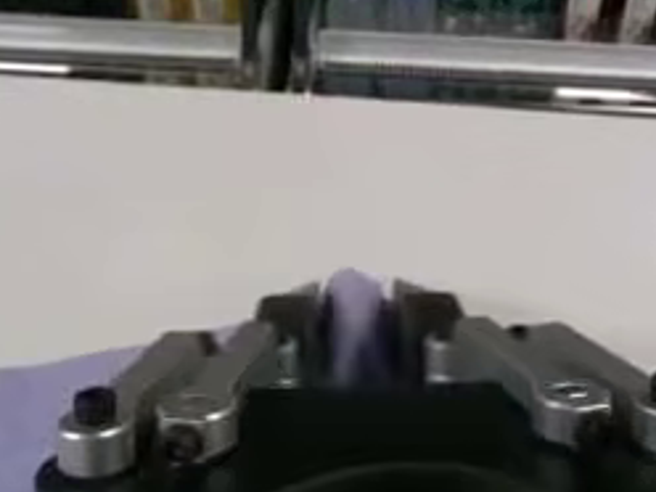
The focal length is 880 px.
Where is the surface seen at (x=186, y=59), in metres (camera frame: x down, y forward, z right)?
(-0.232, 1.089, -0.175)

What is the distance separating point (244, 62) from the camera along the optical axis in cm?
107.7

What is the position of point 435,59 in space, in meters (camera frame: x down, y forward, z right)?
(-0.233, 1.077, 0.135)

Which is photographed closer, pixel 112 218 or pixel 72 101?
pixel 112 218

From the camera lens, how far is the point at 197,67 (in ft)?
3.613

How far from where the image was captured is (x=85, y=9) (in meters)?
1.157

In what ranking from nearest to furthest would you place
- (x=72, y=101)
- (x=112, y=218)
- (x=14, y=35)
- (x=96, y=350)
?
1. (x=96, y=350)
2. (x=112, y=218)
3. (x=72, y=101)
4. (x=14, y=35)

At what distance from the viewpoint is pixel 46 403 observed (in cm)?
20.9

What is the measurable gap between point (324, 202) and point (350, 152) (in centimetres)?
2.4

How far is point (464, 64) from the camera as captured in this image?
1.075 meters

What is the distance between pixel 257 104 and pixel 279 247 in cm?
6.5

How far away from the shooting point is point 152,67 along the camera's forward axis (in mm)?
1107

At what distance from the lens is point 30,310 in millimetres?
230

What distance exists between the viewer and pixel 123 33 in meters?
1.105

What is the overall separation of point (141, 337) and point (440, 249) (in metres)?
0.084

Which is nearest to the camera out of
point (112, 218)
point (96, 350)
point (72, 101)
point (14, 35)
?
point (96, 350)

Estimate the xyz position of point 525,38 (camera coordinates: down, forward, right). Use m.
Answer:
(-0.267, 1.099, 0.254)

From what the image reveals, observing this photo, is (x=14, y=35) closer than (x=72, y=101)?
No

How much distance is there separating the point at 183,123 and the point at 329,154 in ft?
0.161

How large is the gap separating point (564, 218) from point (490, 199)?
23 millimetres

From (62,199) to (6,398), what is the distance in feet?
0.226

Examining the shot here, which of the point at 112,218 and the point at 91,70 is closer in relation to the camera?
the point at 112,218

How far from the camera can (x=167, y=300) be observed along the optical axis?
0.763 ft
